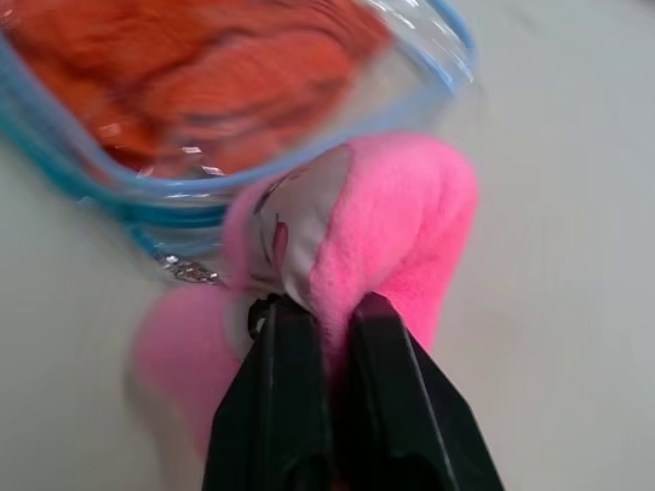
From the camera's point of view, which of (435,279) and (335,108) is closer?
(435,279)

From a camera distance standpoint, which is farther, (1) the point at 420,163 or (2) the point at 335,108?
(2) the point at 335,108

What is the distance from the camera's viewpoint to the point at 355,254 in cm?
7.7

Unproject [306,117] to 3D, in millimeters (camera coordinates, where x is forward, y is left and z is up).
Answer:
(191, 8, 50)

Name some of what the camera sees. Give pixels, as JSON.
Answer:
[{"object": "small chain", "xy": [189, 269]}]

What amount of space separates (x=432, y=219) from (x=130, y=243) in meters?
0.111

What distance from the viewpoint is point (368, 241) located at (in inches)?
3.13

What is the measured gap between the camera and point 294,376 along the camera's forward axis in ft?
0.205

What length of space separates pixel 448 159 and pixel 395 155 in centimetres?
1.4

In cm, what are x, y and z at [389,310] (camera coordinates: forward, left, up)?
(7.5, -0.9, -1.0)

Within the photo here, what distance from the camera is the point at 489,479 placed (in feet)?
0.189

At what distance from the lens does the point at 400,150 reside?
0.089 metres

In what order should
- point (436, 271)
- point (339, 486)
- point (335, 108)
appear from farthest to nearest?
point (335, 108), point (436, 271), point (339, 486)

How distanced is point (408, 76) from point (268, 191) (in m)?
0.170

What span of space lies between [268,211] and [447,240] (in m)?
0.038

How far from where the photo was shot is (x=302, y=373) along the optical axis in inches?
2.48

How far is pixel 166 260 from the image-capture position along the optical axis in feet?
0.518

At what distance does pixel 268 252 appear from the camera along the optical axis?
86 mm
